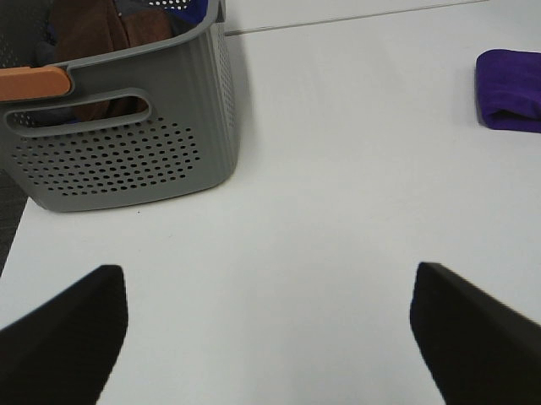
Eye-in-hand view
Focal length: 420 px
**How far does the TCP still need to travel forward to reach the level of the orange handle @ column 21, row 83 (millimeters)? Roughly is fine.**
231

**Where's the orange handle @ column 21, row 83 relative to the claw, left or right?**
left

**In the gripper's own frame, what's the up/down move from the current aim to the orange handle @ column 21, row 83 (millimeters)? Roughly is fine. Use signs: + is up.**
30

